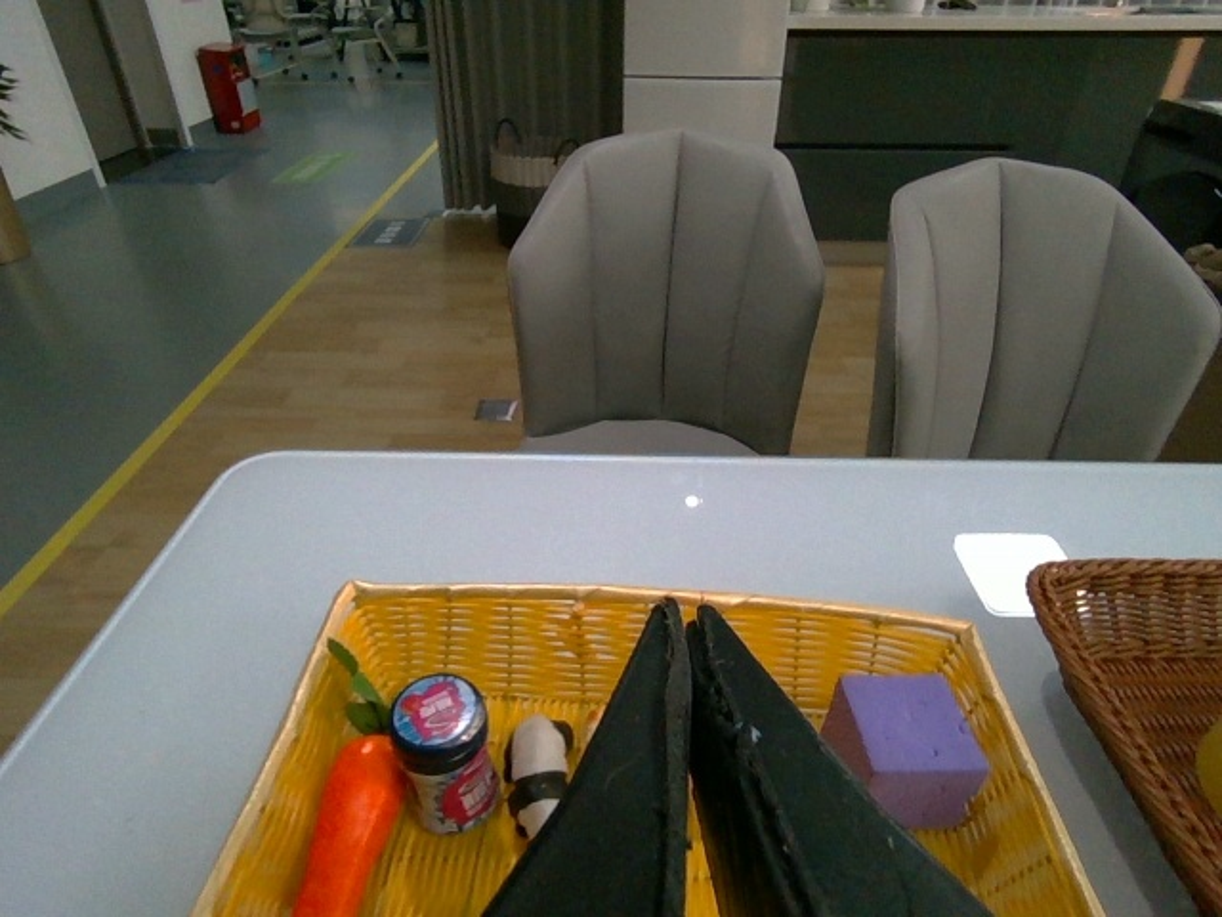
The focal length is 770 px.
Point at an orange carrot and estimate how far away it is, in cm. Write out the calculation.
Location: (367, 782)
Edge pixels: (318, 820), (388, 837)
Size in pixels = √((388 - 318)² + (837 - 820)²) = 72 px
Real size ≈ 3.5 cm
Depth = focal length × real size / size in pixels = 770 × 3.5 / 72 = 37.4 cm
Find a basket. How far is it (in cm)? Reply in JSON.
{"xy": [541, 648], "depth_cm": 45.9}
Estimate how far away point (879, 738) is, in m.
0.38
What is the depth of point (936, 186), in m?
0.90
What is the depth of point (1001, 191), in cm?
92.0
